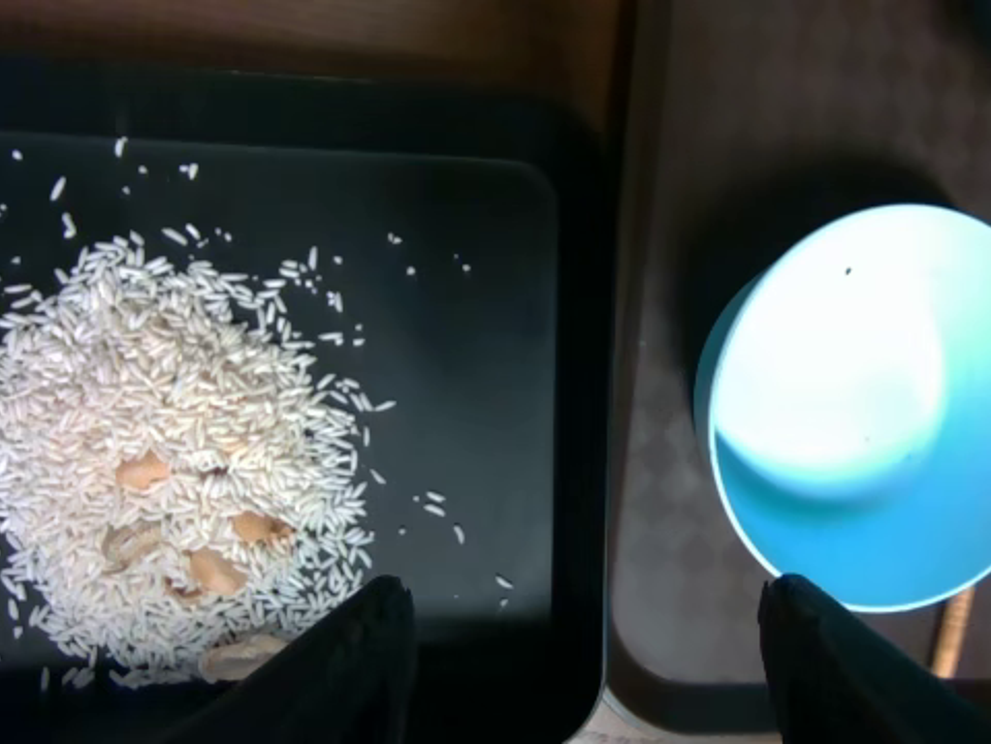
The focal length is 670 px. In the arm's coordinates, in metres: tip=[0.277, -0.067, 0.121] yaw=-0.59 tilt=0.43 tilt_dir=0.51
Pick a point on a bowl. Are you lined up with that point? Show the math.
Bowl: at (888, 404)
Going straight down, the gripper lands at: (501, 444)
Offset right in the image ≈ 0.141 m
Offset up in the image ≈ 0.011 m
Image right, in the arm's axes = (cos(yaw), sin(yaw)) = (cos(-0.59), sin(-0.59)) = (0.831, -0.556)
Image up, in the arm's axes = (-sin(yaw), cos(yaw)) = (0.556, 0.831)
Move = offset right × image right + offset up × image up = 0.141 × (0.831, -0.556) + 0.011 × (0.556, 0.831) = (0.123, -0.069) m
New position = tip + move = (0.277, -0.067) + (0.123, -0.069) = (0.400, -0.136) m
Length of the move = √(0.123² + (-0.069)²) = 0.141 m
Lined up (within 0.02 m)? 0.141 ≥ 0.02, so no
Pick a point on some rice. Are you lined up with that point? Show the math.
Rice: at (145, 455)
Going straight down, the gripper lands at: (501, 444)
Offset right in the image ≈ -0.104 m
Offset up in the image ≈ 0.000 m
Image right, in the arm's axes = (cos(yaw), sin(yaw)) = (cos(-0.59), sin(-0.59)) = (0.831, -0.556)
Image up, in the arm's axes = (-sin(yaw), cos(yaw)) = (0.556, 0.831)
Move = offset right × image right + offset up × image up = -0.104 × (0.831, -0.556) + 0.000 × (0.556, 0.831) = (-0.086, 0.058) m
New position = tip + move = (0.277, -0.067) + (-0.086, 0.058) = (0.191, -0.009) m
Length of the move = √((-0.086)² + 0.058²) = 0.104 m
Lined up (within 0.02 m)? 0.104 ≥ 0.02, so no
